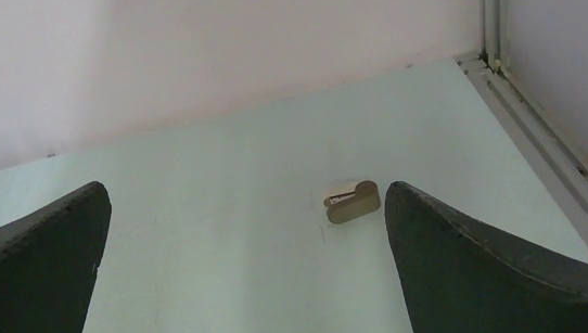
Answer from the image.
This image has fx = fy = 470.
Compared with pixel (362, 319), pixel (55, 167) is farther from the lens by 33.9 cm.
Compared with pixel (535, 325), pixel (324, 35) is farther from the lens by 66.9 cm.
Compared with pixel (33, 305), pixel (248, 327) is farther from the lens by 38.5 cm.
